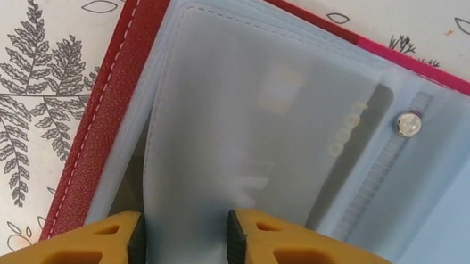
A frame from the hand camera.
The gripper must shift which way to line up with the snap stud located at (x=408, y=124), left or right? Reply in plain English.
I'd say right.
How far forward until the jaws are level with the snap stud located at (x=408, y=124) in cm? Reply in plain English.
Close to 1.0 cm.
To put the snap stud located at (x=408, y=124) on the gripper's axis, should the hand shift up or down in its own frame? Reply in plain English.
The gripper should go up.
